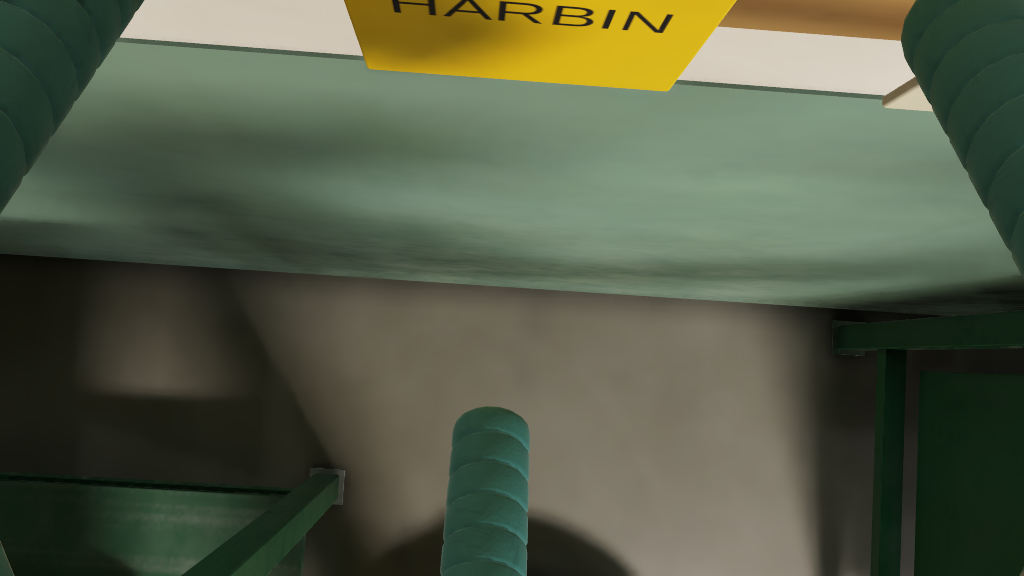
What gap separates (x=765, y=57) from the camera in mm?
355

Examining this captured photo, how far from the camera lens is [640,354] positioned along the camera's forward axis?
5.037 ft

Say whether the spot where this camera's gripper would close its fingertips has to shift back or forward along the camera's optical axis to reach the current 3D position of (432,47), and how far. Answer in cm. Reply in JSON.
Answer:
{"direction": "forward", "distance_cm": 6.6}

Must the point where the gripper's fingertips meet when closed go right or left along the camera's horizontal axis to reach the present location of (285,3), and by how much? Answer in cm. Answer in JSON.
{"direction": "left", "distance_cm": 8.1}

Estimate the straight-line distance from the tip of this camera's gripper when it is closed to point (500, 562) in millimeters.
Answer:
61

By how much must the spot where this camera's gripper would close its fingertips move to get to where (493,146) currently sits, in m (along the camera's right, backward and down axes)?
(-0.011, -0.395, -0.064)

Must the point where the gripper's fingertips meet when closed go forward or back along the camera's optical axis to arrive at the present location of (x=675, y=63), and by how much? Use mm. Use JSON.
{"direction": "forward", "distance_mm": 66}

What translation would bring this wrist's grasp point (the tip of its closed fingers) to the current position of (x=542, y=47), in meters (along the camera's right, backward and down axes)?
(0.006, -0.062, -0.033)

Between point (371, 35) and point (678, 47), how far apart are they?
6.2cm

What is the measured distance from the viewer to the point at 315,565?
148.6 centimetres

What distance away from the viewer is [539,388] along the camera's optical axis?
1.524 meters

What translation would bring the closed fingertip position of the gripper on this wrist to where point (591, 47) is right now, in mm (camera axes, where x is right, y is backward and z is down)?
(16, -60, -33)

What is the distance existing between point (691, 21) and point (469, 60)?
0.052 m

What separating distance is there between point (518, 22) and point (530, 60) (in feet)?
0.073

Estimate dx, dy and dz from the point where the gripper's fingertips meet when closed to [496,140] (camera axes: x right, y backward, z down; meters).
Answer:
(-0.009, -0.380, -0.065)

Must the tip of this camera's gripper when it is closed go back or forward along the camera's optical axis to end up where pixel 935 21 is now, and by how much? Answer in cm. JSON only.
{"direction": "back", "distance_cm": 2.7}

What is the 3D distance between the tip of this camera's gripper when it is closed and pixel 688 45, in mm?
72

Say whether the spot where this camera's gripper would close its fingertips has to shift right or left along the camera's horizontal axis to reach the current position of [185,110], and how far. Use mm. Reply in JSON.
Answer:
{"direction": "left", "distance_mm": 170}

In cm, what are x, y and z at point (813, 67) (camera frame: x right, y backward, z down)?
(11.7, -36.3, -8.6)

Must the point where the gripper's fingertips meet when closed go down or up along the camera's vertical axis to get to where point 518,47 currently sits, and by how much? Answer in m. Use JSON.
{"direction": "up", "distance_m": 0.034}
